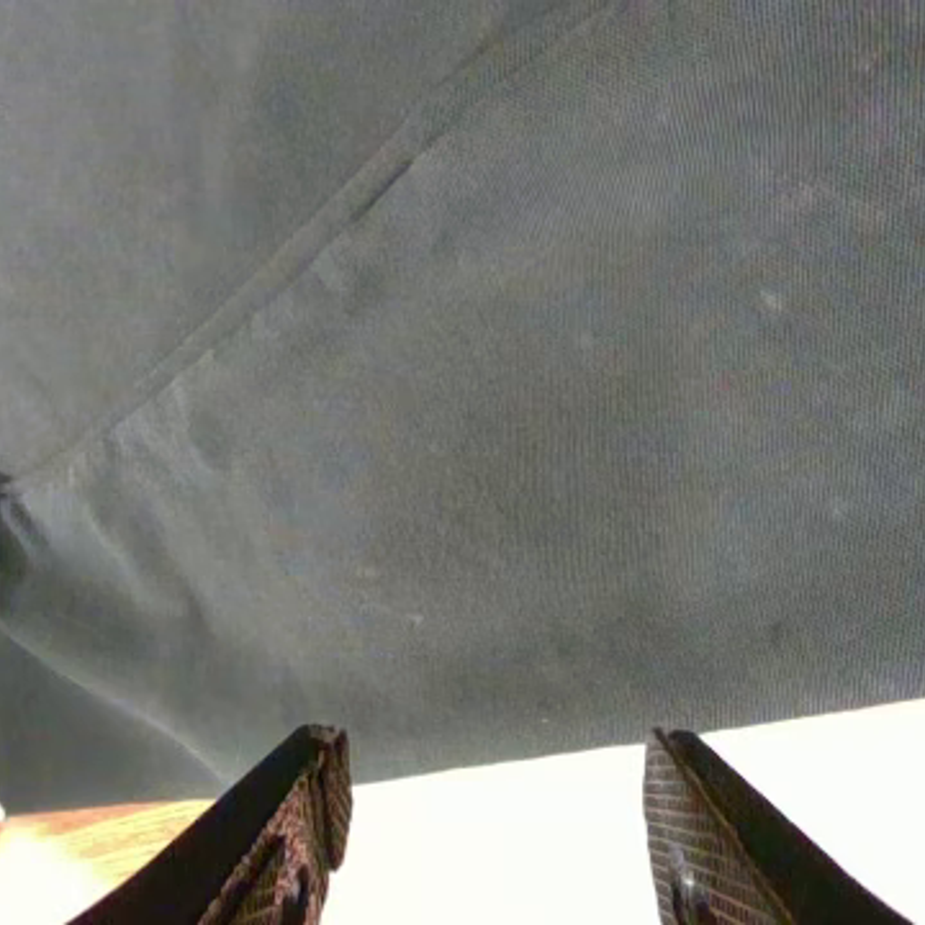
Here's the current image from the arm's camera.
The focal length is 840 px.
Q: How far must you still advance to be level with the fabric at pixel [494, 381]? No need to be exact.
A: 110mm.
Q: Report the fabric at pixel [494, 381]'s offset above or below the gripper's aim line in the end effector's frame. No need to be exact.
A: 8mm up.
